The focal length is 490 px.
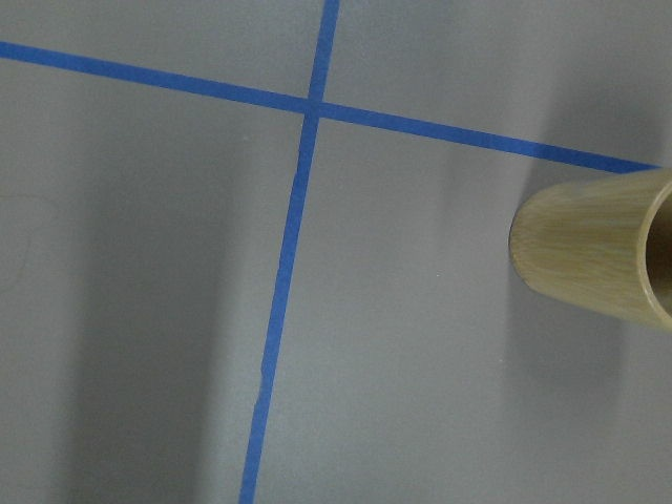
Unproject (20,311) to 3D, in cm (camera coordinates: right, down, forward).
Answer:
(-21.0, 4.0, 32.1)

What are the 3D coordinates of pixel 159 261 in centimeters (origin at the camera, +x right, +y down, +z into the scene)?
(-11.9, 0.8, 32.4)

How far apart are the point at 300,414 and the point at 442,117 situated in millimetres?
226

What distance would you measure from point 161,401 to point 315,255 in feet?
0.47

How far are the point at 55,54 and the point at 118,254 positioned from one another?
135 mm

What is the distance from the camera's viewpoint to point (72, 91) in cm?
31.4

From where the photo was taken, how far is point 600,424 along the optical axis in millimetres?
350

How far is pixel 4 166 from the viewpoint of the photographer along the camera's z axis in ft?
1.03

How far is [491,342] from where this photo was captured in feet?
1.12

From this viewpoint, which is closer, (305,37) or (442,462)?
(305,37)

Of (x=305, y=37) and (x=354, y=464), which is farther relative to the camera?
(x=354, y=464)

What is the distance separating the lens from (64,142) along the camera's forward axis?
0.32 metres

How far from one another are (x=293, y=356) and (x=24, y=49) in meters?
0.27

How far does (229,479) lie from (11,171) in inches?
9.93

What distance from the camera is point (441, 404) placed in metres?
0.34

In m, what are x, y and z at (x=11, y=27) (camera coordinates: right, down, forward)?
(-0.209, -0.143, 0.309)

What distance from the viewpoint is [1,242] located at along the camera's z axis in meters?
0.32

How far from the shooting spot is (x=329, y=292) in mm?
332

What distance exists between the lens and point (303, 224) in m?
0.33

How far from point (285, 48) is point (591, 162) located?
0.22 metres
